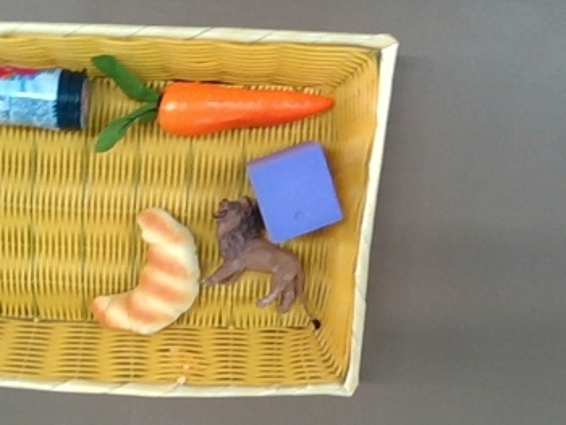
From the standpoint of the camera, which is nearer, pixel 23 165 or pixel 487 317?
pixel 23 165

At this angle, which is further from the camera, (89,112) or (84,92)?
(89,112)

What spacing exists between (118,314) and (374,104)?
272mm

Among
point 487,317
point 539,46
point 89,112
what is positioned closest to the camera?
point 89,112

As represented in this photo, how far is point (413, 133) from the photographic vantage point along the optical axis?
54.9cm

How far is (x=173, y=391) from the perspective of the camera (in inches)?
19.92

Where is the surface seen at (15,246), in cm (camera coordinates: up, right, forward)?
(-3.0, -23.5, 53.1)

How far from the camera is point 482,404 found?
0.60 m

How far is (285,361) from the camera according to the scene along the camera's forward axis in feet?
1.77

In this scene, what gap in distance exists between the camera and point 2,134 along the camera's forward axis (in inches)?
20.16

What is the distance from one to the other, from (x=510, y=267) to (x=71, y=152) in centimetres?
40.1

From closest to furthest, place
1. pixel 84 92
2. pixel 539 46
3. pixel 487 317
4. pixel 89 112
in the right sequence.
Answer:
1. pixel 84 92
2. pixel 89 112
3. pixel 539 46
4. pixel 487 317

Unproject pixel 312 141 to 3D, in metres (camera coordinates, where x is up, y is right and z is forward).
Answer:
(0.060, 0.024, 0.540)

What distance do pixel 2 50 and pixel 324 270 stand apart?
314mm

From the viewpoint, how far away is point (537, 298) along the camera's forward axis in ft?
1.93

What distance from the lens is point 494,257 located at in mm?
576

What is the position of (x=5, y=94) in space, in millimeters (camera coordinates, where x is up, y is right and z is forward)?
(89, -209, 461)

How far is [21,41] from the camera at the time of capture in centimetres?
45.0

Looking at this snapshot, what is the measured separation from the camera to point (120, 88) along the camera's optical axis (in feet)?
1.66

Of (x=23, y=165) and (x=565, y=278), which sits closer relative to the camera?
(x=23, y=165)

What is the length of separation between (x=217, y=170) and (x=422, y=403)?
294 millimetres

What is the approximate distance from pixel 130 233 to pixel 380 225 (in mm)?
220

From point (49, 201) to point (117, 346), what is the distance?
0.458 feet
